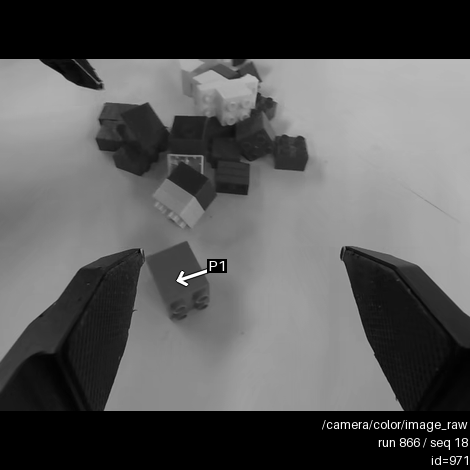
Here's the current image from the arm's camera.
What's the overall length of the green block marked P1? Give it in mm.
around 44 millimeters
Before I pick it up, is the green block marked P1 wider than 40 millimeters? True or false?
false
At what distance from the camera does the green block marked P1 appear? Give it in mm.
around 177 millimeters
